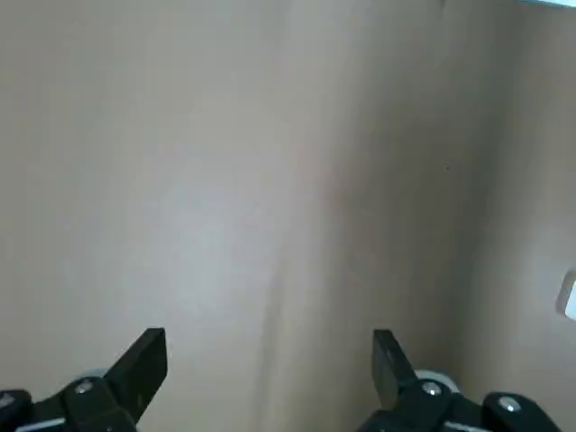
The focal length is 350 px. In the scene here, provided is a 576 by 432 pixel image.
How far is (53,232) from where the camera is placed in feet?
2.076

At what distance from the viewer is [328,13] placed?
0.605 meters

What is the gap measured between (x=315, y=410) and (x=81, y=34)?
800mm

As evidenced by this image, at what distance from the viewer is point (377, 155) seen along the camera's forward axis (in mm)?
629

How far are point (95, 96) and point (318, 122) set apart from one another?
38.9 cm

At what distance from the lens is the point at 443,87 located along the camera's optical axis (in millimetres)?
619

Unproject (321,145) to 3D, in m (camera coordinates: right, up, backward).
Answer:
(0.059, 0.125, -0.626)

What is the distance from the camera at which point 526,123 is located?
0.627m

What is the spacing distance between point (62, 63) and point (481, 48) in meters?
0.727

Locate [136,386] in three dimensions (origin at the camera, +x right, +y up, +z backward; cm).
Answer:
(-5.0, -5.6, -11.5)

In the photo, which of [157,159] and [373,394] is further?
[373,394]

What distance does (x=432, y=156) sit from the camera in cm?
63.1

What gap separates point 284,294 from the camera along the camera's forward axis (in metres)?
0.650

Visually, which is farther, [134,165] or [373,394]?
[373,394]

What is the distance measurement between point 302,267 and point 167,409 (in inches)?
14.90

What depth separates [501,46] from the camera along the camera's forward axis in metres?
0.614

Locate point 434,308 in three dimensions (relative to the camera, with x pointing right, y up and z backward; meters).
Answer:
(0.276, -0.175, -0.657)

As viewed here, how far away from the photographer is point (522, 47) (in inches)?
24.21

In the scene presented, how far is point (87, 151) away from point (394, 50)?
566 millimetres

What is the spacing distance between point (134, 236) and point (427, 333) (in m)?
0.573

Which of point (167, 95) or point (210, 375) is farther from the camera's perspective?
point (210, 375)
